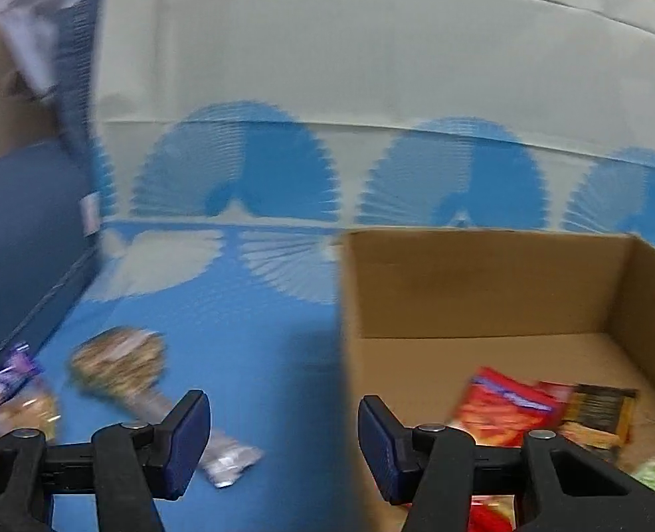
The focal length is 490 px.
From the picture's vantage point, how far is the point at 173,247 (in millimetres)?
632

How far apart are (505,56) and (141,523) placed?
2.271ft

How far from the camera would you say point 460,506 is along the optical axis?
0.219 ft

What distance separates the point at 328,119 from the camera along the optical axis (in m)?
0.623

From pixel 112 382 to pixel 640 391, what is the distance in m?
0.444

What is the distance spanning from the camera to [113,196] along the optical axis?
0.623 metres

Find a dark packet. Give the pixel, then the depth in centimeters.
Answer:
(598, 413), 28.5 centimeters

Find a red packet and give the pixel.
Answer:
[505,410]

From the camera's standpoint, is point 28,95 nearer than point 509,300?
No

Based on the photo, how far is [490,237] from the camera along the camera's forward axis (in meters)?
0.390

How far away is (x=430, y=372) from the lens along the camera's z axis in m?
0.393

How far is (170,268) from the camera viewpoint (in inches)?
23.76

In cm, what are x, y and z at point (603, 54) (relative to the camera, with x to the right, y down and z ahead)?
(41.2, -31.3, 60.4)

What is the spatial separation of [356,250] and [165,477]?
0.319 m

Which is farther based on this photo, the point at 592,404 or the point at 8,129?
the point at 8,129

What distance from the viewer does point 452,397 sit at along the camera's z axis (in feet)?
1.193

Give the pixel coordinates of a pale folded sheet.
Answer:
[422,62]

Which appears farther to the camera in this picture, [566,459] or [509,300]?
[509,300]

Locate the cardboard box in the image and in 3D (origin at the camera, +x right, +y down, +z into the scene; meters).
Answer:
(488, 280), at (0.137, 0.012, 0.408)

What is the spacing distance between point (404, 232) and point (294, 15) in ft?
1.238

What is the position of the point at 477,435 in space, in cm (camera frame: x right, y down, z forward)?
(10.1, 11.1, 30.6)
